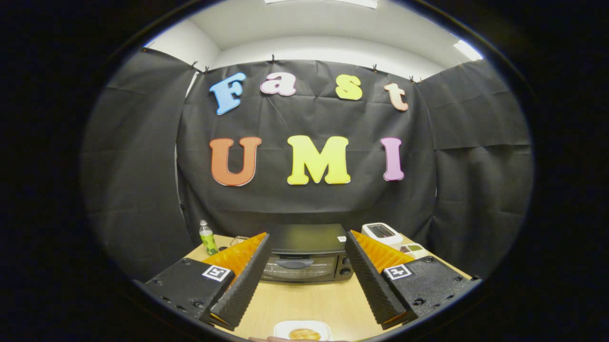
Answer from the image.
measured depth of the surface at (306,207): 79.9 centimeters
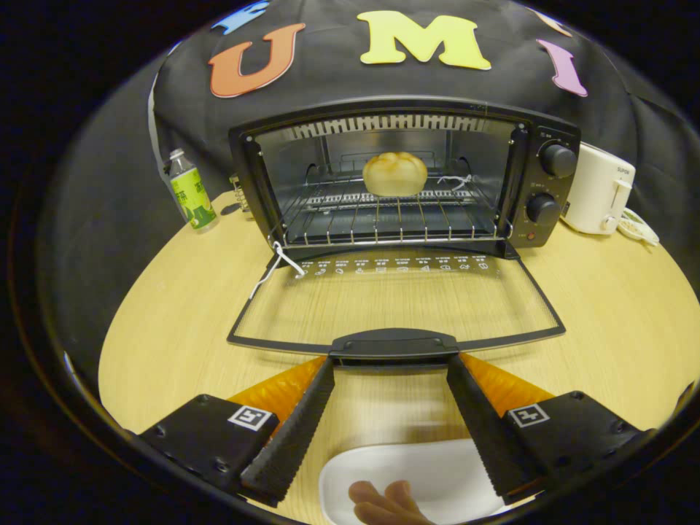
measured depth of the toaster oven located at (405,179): 21.1 centimeters
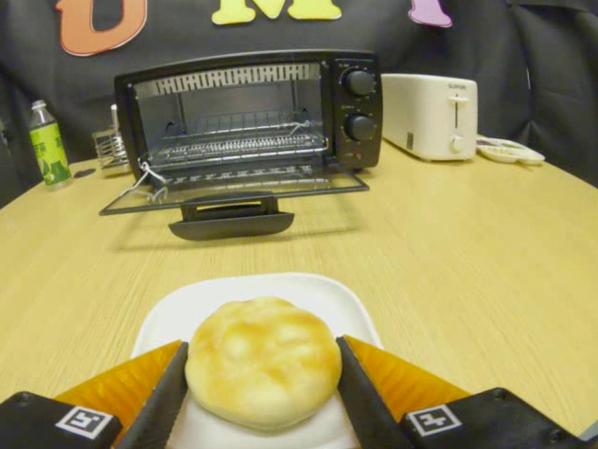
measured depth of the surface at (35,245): 27.9 centimeters
